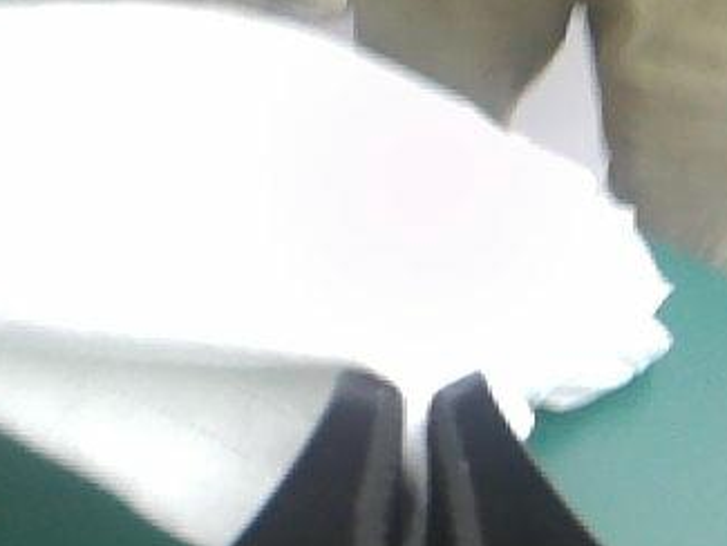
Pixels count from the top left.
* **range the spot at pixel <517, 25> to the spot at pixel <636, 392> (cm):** 35.6
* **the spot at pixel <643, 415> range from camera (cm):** 51.1
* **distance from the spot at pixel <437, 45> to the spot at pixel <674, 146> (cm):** 19.1
